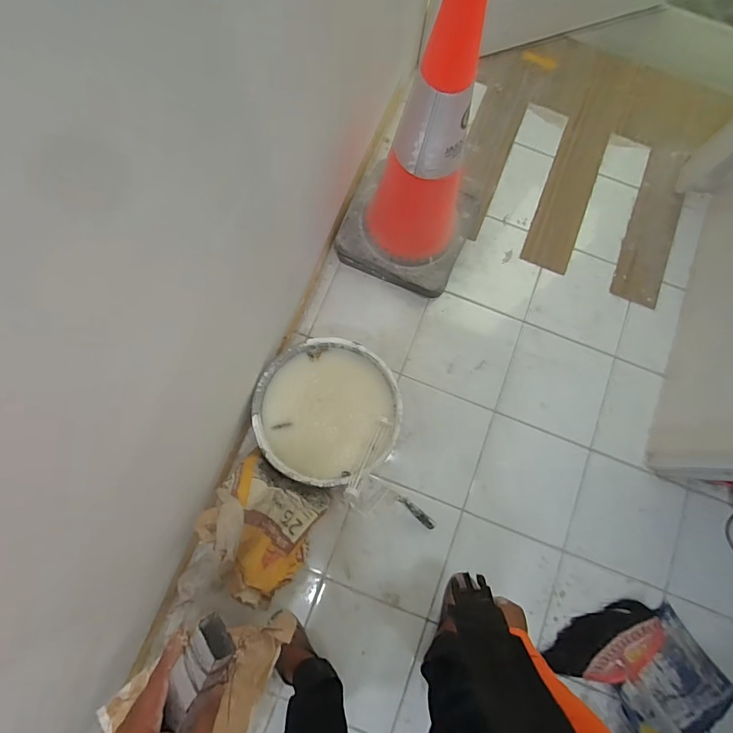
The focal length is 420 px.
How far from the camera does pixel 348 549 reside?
46.36 inches

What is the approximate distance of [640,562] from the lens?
1223 mm

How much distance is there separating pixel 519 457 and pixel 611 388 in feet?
1.220

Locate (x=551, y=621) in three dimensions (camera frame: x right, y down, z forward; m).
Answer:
(0.502, 0.692, 1.144)

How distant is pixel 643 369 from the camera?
4.323 feet

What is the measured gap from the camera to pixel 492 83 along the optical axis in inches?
64.65

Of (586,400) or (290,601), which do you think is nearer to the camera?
(290,601)

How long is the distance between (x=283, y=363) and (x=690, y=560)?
1.295 m

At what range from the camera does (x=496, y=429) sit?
126.8 centimetres

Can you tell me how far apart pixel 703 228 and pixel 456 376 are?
1101mm

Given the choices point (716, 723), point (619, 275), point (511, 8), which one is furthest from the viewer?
point (511, 8)

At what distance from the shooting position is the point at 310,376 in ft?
3.758

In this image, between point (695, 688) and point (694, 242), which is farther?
point (694, 242)

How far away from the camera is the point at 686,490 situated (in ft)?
4.024

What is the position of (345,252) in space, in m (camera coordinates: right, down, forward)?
(-0.064, -0.353, 1.308)

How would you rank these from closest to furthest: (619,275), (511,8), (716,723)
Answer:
(716,723) < (619,275) < (511,8)

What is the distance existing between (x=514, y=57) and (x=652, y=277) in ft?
3.299

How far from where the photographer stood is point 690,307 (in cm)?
155.6

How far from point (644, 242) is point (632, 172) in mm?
276

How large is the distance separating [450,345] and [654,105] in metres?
1.259

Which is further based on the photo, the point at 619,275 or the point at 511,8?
the point at 511,8

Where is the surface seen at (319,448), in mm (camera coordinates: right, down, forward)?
(-126, 217, 1118)

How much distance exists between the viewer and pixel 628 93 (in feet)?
5.438
